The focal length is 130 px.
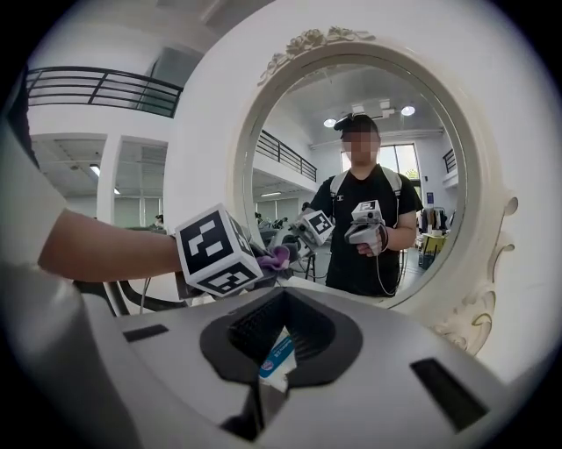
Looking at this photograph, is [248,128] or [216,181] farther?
[216,181]

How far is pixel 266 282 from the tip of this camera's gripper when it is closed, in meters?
0.152

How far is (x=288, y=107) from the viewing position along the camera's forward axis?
11.955 ft

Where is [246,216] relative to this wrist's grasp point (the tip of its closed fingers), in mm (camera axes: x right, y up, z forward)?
(-91, 73, 233)

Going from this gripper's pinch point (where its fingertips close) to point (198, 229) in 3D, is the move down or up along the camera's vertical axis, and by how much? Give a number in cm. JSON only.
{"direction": "up", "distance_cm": 4.7}

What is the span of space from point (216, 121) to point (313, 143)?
20.389 ft

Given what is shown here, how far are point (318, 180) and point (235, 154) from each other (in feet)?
20.416

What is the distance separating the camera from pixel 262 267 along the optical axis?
25.0cm

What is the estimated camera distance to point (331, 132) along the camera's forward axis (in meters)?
4.761

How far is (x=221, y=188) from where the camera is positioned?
1.177ft

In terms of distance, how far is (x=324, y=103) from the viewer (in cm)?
346.5

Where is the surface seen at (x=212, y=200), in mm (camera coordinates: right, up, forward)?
(-228, 75, 395)

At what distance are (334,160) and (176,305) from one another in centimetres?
655.0

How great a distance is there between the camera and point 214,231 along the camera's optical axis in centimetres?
12.1

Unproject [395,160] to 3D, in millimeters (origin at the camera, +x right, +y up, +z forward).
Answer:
(4892, 2794, 4461)

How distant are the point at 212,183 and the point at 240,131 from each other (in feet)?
0.624

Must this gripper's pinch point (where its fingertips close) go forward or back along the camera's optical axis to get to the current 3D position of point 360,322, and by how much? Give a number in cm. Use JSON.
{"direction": "back", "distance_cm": 5.5}

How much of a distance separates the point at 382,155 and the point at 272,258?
7.057 m

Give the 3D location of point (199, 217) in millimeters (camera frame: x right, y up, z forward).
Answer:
(-91, 7, 130)

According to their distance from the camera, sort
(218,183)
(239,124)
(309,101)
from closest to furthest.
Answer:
(239,124) → (218,183) → (309,101)

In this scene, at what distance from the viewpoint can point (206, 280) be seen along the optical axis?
0.365 feet

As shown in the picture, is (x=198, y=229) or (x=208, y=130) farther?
(x=208, y=130)

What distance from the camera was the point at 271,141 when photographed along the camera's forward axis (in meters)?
3.636

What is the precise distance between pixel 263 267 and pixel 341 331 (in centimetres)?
21.6

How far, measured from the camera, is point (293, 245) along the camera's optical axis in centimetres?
27.9

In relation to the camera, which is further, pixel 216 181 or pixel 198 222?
pixel 216 181

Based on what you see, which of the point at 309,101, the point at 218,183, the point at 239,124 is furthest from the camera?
the point at 309,101
